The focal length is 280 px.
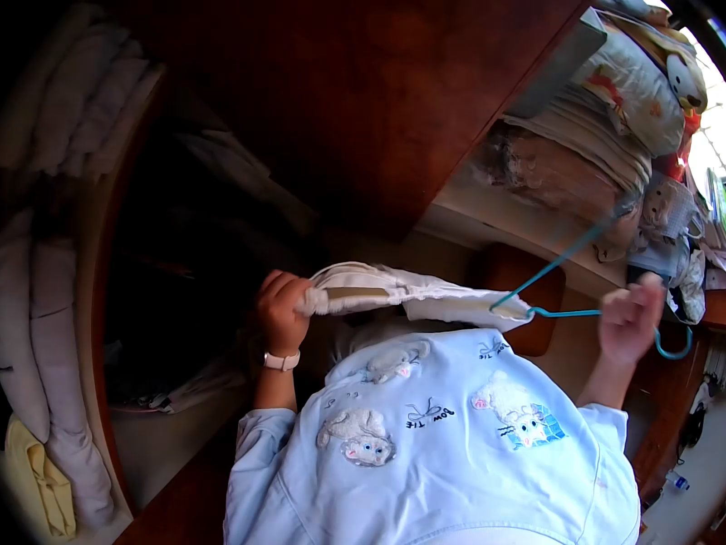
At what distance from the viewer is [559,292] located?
987 millimetres

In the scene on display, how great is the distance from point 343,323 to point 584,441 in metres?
0.513

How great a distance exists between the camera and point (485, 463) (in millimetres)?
167

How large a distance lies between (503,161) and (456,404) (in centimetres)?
56.3

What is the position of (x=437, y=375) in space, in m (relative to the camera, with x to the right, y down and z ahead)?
(0.080, 0.112, 0.279)

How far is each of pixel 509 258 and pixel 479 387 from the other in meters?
0.968

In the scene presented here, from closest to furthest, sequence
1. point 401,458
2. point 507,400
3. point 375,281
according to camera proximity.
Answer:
point 401,458, point 507,400, point 375,281

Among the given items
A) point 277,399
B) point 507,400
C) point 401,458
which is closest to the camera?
point 401,458

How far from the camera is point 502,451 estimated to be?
0.563 ft

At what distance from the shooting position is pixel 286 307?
308 millimetres

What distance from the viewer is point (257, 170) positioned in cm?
58.6

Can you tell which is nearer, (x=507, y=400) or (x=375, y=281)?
(x=507, y=400)

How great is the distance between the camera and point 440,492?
15.3 cm

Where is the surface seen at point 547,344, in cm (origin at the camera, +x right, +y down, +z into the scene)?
(80.6, 30.5, 99.1)

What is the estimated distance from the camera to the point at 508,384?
0.238m

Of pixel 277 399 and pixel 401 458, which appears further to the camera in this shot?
pixel 277 399

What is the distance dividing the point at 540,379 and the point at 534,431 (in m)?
0.082

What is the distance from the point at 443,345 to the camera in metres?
0.335

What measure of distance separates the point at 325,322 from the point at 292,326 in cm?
29.8

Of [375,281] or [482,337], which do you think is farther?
[375,281]

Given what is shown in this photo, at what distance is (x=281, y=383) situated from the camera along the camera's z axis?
1.103 feet

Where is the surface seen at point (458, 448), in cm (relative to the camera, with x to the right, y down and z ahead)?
(7.8, 14.7, 18.8)

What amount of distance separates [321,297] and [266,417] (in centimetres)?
16.9
